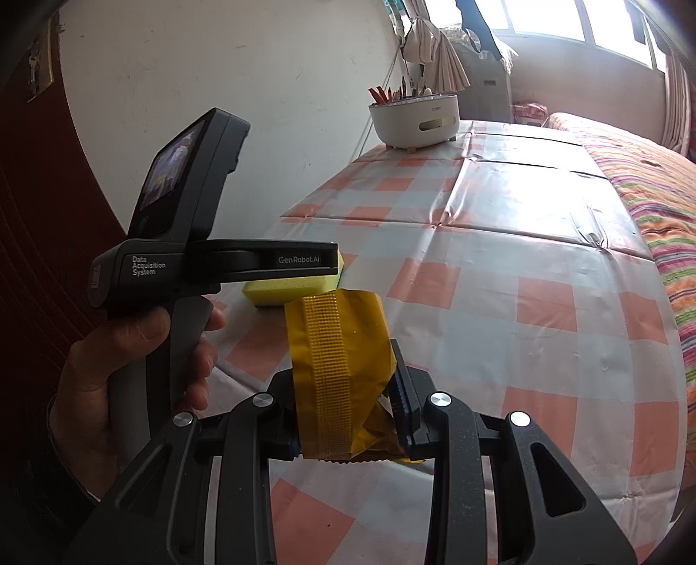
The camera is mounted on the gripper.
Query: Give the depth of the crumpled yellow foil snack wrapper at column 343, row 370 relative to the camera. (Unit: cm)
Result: 8.1
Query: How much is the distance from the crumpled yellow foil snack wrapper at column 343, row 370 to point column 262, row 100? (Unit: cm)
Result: 72.2
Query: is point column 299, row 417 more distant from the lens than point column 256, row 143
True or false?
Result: false
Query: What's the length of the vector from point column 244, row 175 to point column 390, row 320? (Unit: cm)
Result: 54.7
